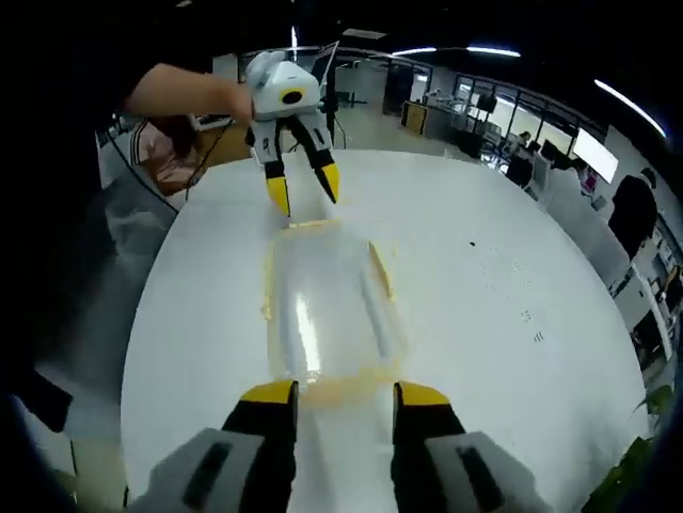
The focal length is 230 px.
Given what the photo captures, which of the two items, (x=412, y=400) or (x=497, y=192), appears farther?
(x=497, y=192)

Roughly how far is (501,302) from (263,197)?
48.8cm

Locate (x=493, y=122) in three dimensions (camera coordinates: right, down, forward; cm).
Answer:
(354.5, -359.8, 345.4)

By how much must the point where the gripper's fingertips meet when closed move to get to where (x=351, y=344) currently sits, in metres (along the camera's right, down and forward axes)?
(-0.001, 0.021, 0.112)

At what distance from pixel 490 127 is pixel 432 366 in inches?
223.03

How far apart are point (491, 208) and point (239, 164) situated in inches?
29.19

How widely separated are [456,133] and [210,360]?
18.393 feet

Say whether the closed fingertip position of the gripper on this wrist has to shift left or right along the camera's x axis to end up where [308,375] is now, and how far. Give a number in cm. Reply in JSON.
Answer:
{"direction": "left", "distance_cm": 4.6}

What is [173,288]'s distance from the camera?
0.270 m

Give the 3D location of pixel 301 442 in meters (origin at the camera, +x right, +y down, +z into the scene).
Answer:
(-0.039, 0.157, 0.166)

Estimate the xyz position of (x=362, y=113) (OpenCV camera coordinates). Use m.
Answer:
(0.562, -4.623, 5.213)

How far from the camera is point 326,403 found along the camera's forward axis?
19.6 cm

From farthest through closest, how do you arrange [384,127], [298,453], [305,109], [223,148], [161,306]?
1. [384,127]
2. [223,148]
3. [161,306]
4. [305,109]
5. [298,453]

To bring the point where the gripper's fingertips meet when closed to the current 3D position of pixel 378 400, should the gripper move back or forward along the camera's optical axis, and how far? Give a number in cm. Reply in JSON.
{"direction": "forward", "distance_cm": 7.2}

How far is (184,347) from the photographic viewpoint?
0.214 m

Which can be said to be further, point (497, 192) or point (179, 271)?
point (497, 192)

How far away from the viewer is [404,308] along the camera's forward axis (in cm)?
27.5

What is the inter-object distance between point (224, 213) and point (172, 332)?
26.4cm

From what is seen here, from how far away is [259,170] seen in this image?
21.06 inches

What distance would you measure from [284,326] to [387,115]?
7.031 metres

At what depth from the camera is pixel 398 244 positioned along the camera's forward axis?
0.355 metres

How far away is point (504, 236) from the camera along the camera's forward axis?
410mm

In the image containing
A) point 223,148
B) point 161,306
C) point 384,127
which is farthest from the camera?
point 384,127

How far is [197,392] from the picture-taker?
18.3 centimetres

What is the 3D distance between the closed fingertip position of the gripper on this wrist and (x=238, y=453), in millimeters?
92

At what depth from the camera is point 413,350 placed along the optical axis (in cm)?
23.8

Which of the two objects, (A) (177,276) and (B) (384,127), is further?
(B) (384,127)
